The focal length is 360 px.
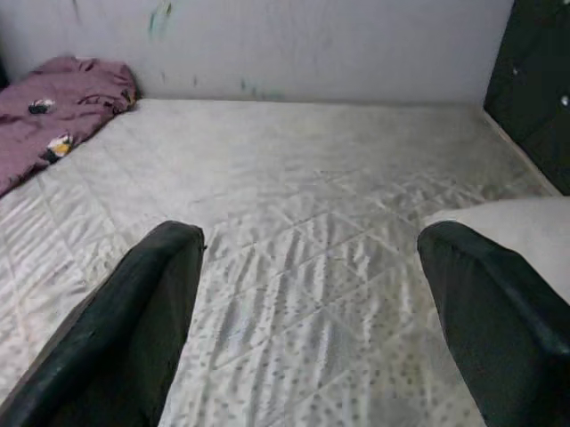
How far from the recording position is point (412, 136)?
3.431ft

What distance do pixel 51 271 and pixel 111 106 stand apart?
76.1 cm

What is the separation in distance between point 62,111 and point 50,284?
2.545 feet

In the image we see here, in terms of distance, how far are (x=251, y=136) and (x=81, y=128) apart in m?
0.520

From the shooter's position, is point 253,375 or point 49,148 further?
point 49,148

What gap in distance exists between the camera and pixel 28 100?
119.7 cm

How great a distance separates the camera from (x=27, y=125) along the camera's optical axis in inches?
43.65

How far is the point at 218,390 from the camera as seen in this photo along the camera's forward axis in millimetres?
457

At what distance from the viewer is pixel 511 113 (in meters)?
1.010

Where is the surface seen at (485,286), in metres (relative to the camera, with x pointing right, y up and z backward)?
(0.040, -0.016, -0.073)

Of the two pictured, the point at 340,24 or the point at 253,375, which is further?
the point at 340,24

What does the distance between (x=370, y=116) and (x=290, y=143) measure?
32.1 centimetres

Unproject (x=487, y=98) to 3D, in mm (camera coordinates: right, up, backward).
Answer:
(649, 359, -1171)

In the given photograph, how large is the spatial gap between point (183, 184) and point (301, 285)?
0.420 metres

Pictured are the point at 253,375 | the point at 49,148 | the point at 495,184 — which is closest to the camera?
the point at 253,375

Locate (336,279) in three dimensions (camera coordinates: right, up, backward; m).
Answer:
(0.084, -0.116, -0.607)

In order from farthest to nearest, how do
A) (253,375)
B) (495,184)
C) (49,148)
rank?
(49,148), (495,184), (253,375)

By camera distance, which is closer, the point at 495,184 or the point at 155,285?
the point at 155,285

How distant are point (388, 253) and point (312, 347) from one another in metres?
0.240

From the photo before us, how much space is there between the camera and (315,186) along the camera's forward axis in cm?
84.3

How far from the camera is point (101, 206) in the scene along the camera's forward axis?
0.798m

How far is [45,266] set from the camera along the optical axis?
2.140ft

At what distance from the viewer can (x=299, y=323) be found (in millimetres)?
537
